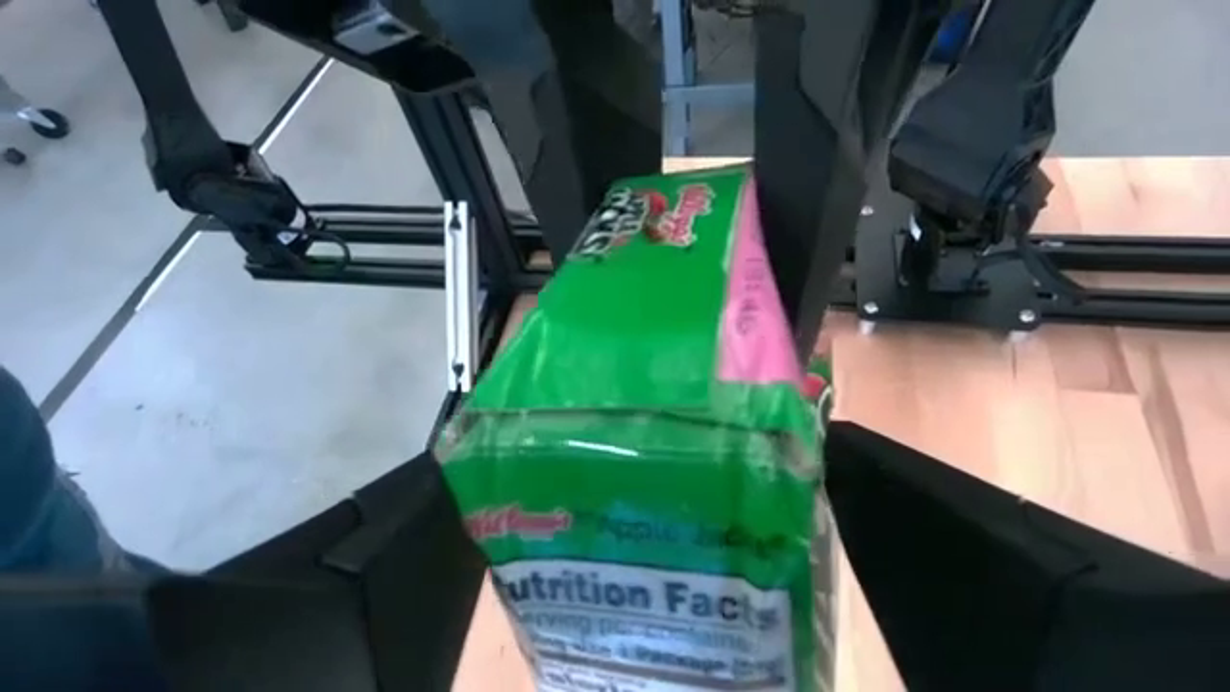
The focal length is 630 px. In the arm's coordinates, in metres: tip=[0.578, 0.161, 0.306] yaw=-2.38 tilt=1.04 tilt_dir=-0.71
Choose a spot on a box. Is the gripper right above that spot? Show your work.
Box: pixel (644, 416)
Going straight down, the gripper lands at: (672, 448)
Offset right in the picture ≈ 0.001 m
Offset up in the picture ≈ -0.021 m (as if seen from straight overhead; perspective puts the point's pixel above the landing spot)
Picture right, in the arm's axes = (cos(yaw), sin(yaw)) = (cos(-2.38), sin(-2.38)) = (-0.724, -0.690)
Picture up, in the arm's axes = (-sin(yaw), cos(yaw)) = (0.690, -0.724)
Move = offset right × picture right + offset up × picture up = 0.001 × (-0.724, -0.690) + (-0.021) × (0.690, -0.724) = (-0.015, 0.015) m
New position = tip + move = (0.578, 0.161) + (-0.015, 0.015) = (0.563, 0.176) m
Length of the move = √((-0.015)² + 0.015²) = 0.021 m
Lined up (within 0.02 m)? 0.021 ≥ 0.02, so no
